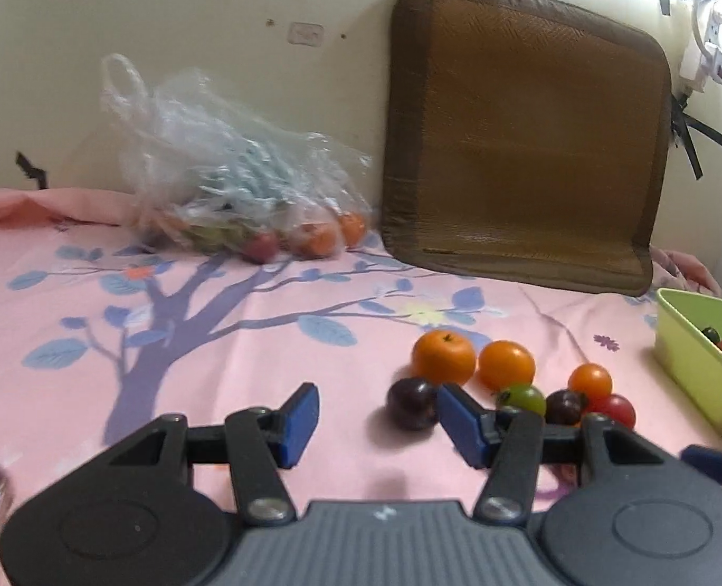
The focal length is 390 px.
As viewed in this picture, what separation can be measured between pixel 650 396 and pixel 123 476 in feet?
1.019

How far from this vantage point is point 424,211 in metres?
0.427

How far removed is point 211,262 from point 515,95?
350 mm

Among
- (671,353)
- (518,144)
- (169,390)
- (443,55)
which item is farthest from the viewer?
(518,144)

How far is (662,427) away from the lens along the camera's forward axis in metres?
0.197

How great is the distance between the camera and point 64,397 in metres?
0.161

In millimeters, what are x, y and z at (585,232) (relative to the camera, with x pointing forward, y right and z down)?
(439, 284, -79)

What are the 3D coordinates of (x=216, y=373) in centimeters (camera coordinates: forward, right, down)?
(20.2, -7.9, 4.3)

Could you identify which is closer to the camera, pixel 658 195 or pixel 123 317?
pixel 123 317

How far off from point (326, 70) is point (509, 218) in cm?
26.2

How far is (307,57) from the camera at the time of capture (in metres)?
0.352

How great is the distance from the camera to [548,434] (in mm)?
90

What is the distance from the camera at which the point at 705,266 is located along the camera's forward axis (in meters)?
0.507

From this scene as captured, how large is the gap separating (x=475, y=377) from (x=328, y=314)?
109 millimetres

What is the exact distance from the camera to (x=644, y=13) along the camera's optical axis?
0.310m

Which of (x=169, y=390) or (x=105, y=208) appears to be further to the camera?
(x=105, y=208)

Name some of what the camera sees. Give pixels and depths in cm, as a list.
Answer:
- bedsheet (269, 338): 23.7 cm

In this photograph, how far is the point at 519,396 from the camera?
0.185 metres
